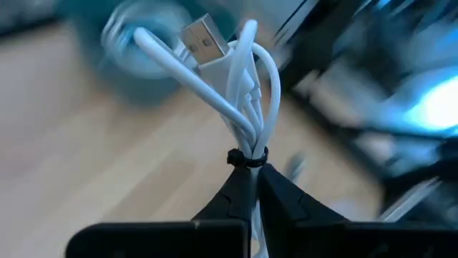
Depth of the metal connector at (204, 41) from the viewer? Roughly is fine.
3 inches

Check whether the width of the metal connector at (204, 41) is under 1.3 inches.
Yes

